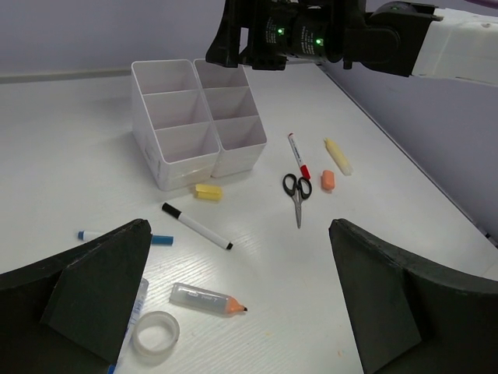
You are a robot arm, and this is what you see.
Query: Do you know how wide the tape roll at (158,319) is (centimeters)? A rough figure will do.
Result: roughly 5 centimeters
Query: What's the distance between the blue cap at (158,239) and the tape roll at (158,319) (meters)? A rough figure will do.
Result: roughly 0.11 meters
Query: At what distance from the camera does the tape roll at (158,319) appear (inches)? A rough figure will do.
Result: roughly 14 inches
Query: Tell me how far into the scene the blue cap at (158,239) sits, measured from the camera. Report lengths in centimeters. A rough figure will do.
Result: roughly 43 centimeters
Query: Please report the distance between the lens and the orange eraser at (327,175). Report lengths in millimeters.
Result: roughly 611 millimeters
